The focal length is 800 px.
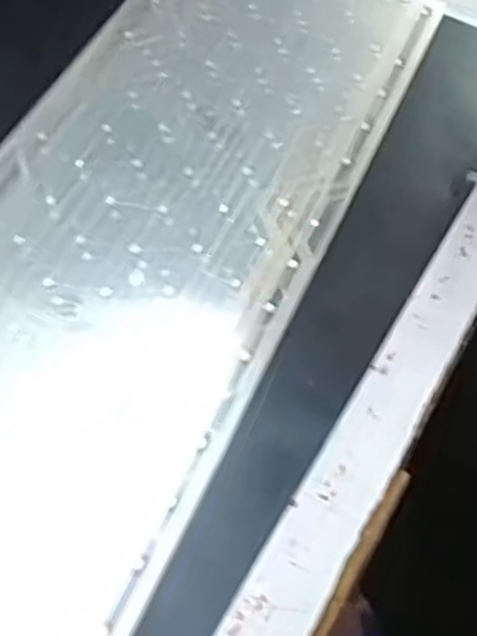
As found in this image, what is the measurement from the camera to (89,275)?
26.8 cm

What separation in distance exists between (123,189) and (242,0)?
10.9 cm

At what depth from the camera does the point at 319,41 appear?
1.042 ft

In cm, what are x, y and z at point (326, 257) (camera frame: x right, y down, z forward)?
(3.0, -2.1, 26.9)

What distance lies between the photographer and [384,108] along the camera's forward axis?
302 mm

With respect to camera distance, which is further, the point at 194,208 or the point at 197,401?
the point at 194,208

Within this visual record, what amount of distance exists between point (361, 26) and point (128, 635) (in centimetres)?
24.1

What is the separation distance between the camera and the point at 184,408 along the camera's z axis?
0.245 m

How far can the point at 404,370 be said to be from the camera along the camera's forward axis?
0.813 feet

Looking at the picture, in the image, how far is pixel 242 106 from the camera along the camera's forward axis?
0.302 meters

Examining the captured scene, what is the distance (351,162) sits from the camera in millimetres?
289

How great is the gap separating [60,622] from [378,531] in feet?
0.289

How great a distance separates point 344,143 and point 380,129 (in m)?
0.016

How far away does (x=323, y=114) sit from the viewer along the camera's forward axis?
11.83 inches

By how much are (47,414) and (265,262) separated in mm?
84

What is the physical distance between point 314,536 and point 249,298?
0.077m

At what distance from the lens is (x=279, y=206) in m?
0.280

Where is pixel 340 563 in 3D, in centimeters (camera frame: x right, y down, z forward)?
(2.8, 6.6, 22.2)

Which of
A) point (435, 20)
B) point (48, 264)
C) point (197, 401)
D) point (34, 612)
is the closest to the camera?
point (34, 612)

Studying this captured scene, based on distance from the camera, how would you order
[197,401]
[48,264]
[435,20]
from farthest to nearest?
[435,20]
[48,264]
[197,401]

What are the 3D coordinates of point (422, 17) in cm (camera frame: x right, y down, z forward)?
(7.7, -12.5, 32.4)

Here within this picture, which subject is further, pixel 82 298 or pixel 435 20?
pixel 435 20

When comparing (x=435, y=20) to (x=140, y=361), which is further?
(x=435, y=20)
